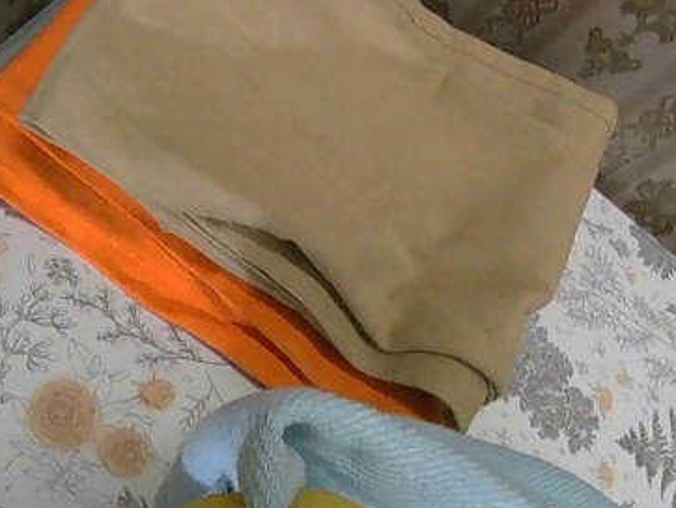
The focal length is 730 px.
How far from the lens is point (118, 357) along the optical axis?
1.376ft

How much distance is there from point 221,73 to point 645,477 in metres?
0.43

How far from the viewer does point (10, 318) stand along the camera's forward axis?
39.9cm

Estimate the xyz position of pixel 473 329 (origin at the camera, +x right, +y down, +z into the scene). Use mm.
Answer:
(72, 41, 406)

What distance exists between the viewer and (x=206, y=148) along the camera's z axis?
1.280ft

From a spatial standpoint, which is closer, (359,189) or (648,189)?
(359,189)

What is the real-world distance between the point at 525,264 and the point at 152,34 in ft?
0.82

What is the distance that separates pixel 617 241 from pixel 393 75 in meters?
0.29

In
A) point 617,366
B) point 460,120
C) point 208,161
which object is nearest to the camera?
point 208,161

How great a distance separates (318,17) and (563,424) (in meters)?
0.34

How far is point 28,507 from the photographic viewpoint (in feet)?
1.20

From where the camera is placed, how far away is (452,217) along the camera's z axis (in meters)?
0.46

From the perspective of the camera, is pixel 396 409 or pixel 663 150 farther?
pixel 663 150

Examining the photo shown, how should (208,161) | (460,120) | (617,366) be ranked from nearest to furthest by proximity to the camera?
(208,161) → (460,120) → (617,366)

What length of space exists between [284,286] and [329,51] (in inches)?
6.08

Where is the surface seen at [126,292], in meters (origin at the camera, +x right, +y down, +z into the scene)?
(-0.130, 0.023, 0.435)

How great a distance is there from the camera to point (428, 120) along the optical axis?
1.572 ft

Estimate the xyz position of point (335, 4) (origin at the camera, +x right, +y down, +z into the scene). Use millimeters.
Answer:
(-3, -155, 457)

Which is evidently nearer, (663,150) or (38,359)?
(38,359)

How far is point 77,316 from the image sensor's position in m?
0.42

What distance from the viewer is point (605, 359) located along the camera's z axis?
59.4cm

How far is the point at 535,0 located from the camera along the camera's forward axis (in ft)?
1.90

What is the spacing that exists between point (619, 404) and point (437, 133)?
265 mm
